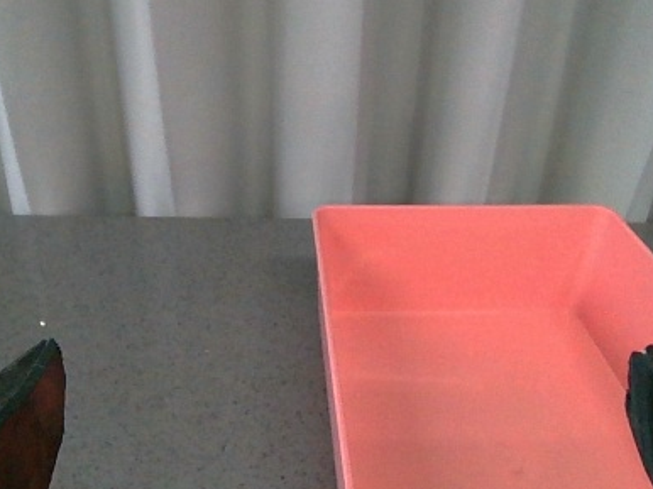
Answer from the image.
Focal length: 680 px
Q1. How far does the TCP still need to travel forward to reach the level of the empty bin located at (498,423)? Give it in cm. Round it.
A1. 26

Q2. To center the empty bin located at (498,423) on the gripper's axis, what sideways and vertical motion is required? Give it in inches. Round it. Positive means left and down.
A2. (-6, 12)

